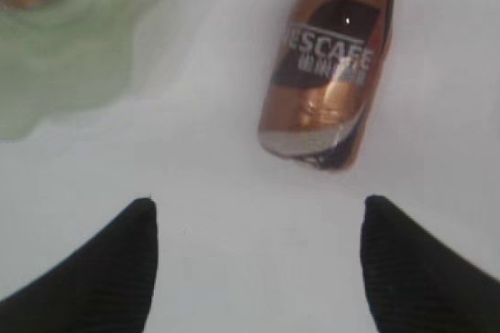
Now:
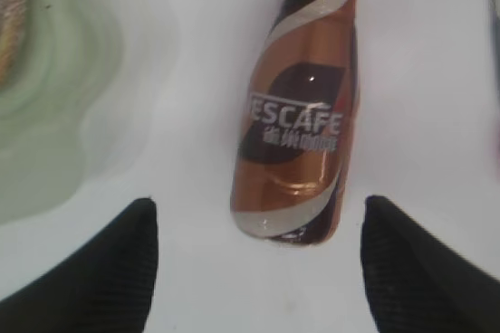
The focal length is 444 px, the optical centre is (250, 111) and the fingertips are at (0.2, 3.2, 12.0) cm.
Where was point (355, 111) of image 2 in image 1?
[384, 55]
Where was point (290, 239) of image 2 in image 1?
[310, 162]
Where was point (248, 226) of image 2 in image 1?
[273, 145]
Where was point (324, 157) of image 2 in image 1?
[352, 89]
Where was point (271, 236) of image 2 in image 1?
[293, 156]
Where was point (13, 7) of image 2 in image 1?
out of view
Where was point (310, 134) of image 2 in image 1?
[342, 65]
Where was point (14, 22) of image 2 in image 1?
out of view
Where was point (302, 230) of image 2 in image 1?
[323, 156]
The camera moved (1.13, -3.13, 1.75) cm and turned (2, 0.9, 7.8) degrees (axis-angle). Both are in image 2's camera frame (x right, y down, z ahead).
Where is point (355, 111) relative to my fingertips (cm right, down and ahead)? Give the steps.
In image 1: (384, 55)
Lens distortion: small
With the camera's turn undone = (384, 55) rotated by (-2, -0.9, -7.8) degrees = (368, 54)
Parallax in y = 54 - 111 = -57 px
Pixels from centre = 54 - 111 = -57 px
Depth = (focal length * move down - pixels from centre * move ahead) / parallax = (444 * (-3.13) - (-57) * 1.75) / (-57) = (-1389.72 - (-99.75)) / (-57) = -1289.97 / (-57) = 22.6 cm
Right of the camera = (x - centre x) * depth / focal length = (355 - 250) * 22.6 / 444 = 5.3 cm
Down from the camera = (y - centre y) * depth / focal length = (111 - 111) * 22.6 / 444 = 0.0 cm
From the fingertips = (right, down, depth) - fingertips = (5.3, 0.0, 22.6) - (0.2, 3.2, 12.0) = (5.1, -3.2, 10.6) cm
Would the fingertips close on that exact spot? no
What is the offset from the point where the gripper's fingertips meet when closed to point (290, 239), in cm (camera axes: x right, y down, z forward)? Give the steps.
In image 1: (310, 162)
Lens distortion: small
With the camera's turn undone = (310, 162) rotated by (-2, -0.9, -7.8) degrees = (311, 169)
Parallax in y = 169 - 239 = -70 px
Pixels from centre = 169 - 111 = 58 px
Depth = (focal length * move down - pixels from centre * move ahead) / parallax = (444 * (-3.13) - 58 * 1.75) / (-70) = (-1389.72 - 101.5) / (-70) = -1491.22 / (-70) = 21.3 cm
Right of the camera = (x - centre x) * depth / focal length = (290 - 250) * 21.3 / 444 = 1.9 cm
Down from the camera = (y - centre y) * depth / focal length = (239 - 111) * 21.3 / 444 = 6.1 cm
From the fingertips = (right, down, depth) - fingertips = (1.9, 6.1, 21.3) - (0.2, 3.2, 12.0) = (1.7, 2.9, 9.3) cm
Would the fingertips close on that exact spot? no
